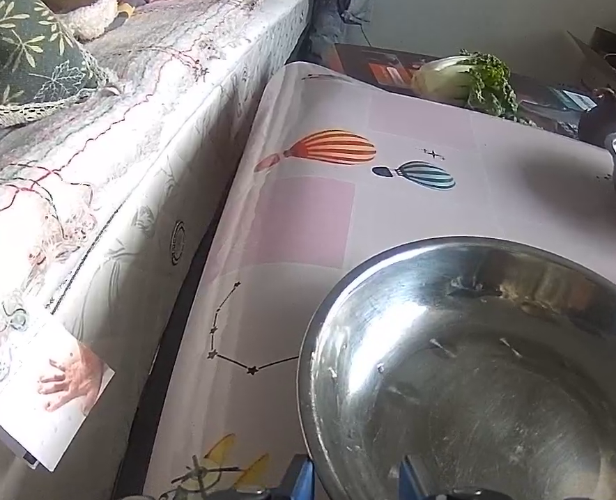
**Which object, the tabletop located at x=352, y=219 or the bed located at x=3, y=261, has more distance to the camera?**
Probably the tabletop.

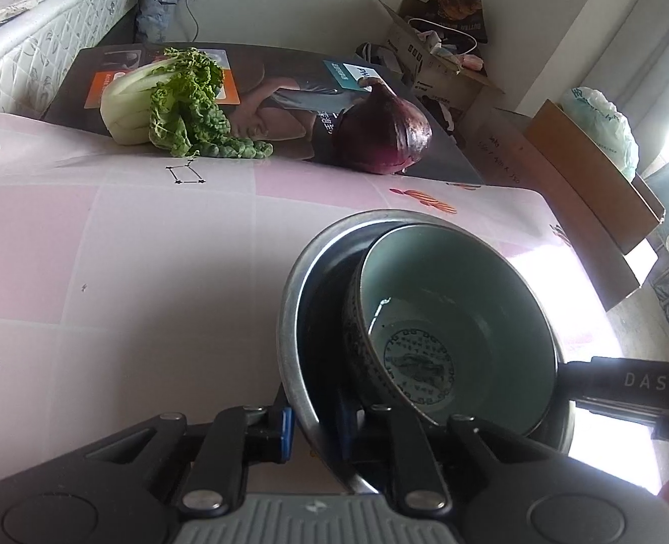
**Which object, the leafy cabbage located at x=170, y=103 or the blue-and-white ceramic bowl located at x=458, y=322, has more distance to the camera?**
Probably the leafy cabbage.

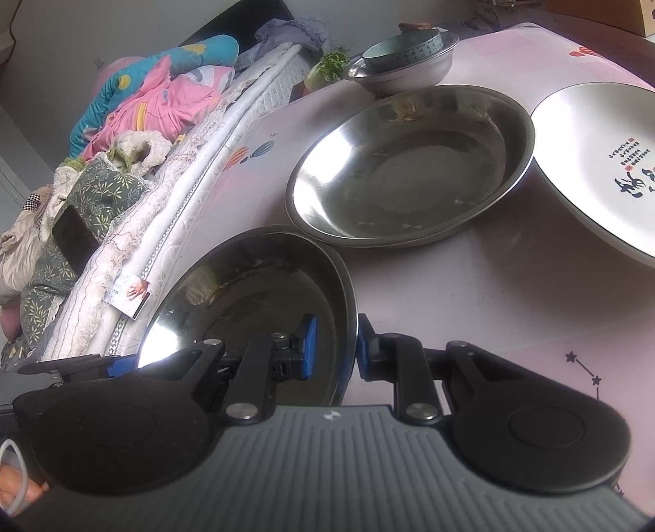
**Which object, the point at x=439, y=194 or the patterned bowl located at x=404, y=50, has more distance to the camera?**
Probably the patterned bowl located at x=404, y=50.

